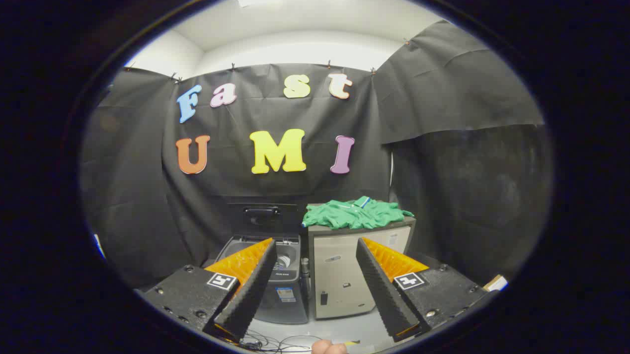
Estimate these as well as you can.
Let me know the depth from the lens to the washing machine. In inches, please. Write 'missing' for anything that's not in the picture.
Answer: approx. 19.7 inches
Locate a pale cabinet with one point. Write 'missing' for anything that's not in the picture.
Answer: (344, 275)
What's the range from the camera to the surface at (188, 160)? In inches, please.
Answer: approx. 35.0 inches
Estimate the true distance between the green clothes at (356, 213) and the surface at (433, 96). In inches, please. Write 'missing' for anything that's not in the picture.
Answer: approx. 30.9 inches
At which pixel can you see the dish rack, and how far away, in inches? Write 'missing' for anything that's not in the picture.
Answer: missing
